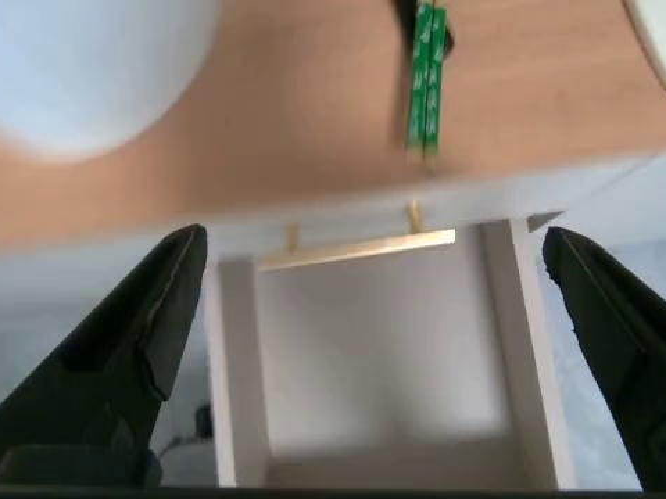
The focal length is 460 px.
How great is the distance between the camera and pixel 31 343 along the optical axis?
3.359 feet

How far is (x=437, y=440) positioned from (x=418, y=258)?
0.768 feet

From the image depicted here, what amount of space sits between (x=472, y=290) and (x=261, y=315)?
283 millimetres

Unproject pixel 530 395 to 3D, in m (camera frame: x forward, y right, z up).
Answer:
(0.503, 0.221, -0.164)

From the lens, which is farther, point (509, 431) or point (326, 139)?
point (509, 431)

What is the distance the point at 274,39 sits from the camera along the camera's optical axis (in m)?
0.23

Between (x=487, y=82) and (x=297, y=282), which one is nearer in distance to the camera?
(x=487, y=82)

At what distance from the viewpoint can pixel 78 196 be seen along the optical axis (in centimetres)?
23.7

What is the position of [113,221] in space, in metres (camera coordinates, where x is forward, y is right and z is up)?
(0.232, -0.111, 0.014)

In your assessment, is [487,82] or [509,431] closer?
[487,82]

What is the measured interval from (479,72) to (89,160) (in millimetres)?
202

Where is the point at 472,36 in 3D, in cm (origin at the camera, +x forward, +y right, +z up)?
(22.0, 6.8, 10.4)

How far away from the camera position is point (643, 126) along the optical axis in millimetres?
206

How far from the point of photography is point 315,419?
607mm

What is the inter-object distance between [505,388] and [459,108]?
1.513ft

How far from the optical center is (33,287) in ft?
1.20

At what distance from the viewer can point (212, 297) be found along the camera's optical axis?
0.53 metres

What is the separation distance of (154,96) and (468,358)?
49.0 centimetres

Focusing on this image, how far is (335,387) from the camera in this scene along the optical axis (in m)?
0.61

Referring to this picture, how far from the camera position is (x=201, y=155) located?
0.23 meters

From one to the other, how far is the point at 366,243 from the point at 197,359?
0.72 m
